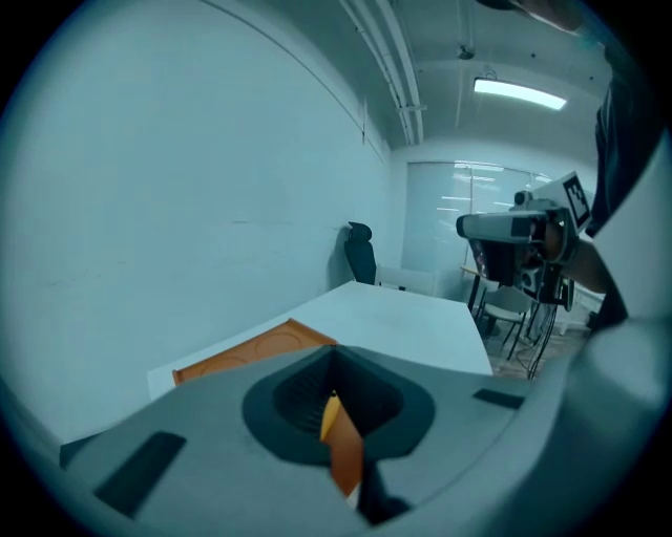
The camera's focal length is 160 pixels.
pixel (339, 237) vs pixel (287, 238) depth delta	46.2 cm
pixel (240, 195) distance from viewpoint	54.8 cm
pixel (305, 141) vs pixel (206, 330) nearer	pixel (206, 330)
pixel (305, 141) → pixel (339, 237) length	73.4 cm
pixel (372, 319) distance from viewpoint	49.8 cm
